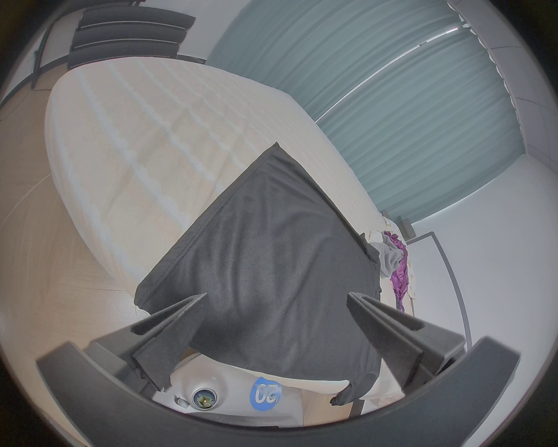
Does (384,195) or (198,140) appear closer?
(198,140)

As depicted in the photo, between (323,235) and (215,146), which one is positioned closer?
(215,146)

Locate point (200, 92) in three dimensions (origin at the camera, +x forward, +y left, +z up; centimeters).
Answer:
(27.5, 19.3, 32.8)

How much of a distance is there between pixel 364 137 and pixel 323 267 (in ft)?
5.205

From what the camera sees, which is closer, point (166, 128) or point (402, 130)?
point (166, 128)

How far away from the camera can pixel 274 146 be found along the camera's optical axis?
0.371m

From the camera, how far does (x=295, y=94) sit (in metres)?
1.265

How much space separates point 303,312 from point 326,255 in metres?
0.143

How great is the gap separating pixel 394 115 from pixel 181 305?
1867mm

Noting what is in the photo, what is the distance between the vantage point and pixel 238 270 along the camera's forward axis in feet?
0.576

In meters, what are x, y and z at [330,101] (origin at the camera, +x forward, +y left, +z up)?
(1.197, -0.523, 1.205)

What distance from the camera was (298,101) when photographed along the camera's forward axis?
4.267ft

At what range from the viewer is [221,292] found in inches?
5.94

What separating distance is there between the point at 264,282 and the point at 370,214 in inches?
39.11

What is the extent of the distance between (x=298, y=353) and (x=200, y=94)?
55.8cm

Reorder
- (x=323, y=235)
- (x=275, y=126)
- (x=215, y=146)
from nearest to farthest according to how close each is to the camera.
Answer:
(x=215, y=146)
(x=323, y=235)
(x=275, y=126)

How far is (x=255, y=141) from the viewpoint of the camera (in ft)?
1.082

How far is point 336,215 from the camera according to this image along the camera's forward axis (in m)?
0.457

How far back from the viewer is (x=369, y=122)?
3.848ft

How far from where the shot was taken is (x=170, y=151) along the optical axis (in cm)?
17.3

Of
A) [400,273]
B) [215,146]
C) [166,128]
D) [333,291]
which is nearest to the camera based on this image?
[166,128]

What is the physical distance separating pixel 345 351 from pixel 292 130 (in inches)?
29.02

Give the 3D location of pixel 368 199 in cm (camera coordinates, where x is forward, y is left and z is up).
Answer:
(115.3, -76.0, 19.9)
